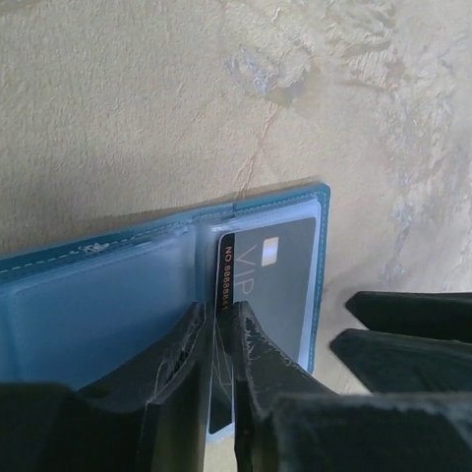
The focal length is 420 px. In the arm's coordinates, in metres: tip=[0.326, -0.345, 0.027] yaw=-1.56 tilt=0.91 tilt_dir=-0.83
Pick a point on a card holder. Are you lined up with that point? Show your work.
Card holder: pixel (45, 314)
Going straight down, the gripper lands at: (194, 298)
Gap right in the picture ≈ -0.054 m
Gap up in the picture ≈ 0.013 m, ignoring height (the point only appears below the landing spot because of the viewpoint)
Picture right, in the arm's axes = (cos(yaw), sin(yaw)) = (cos(-1.56), sin(-1.56)) = (0.011, -1.000)
Picture up, in the arm's axes = (-sin(yaw), cos(yaw)) = (1.000, 0.011)
Move = gap right · picture right + gap up · picture up = -0.054 · (0.011, -1.000) + 0.013 · (1.000, 0.011) = (0.012, 0.054) m
New position = tip + move = (0.326, -0.345) + (0.012, 0.054) = (0.338, -0.291) m
Length of the move = √(0.012² + 0.054²) = 0.055 m
Lined up (within 0.02 m)? 0.055 ≥ 0.02, so no
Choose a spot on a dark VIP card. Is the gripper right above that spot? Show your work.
Dark VIP card: pixel (265, 255)
Going straight down, the gripper lands at: (194, 298)
Gap right in the picture ≈ 0.028 m
Gap up in the picture ≈ 0.014 m
Picture right, in the arm's axes = (cos(yaw), sin(yaw)) = (cos(-1.56), sin(-1.56)) = (0.011, -1.000)
Picture up, in the arm's axes = (-sin(yaw), cos(yaw)) = (1.000, 0.011)
Move = gap right · picture right + gap up · picture up = 0.028 · (0.011, -1.000) + 0.014 · (1.000, 0.011) = (0.014, -0.028) m
New position = tip + move = (0.326, -0.345) + (0.014, -0.028) = (0.340, -0.373) m
Length of the move = √(0.014² + (-0.028)²) = 0.031 m
Lined up (within 0.02 m)? 0.031 ≥ 0.02, so no
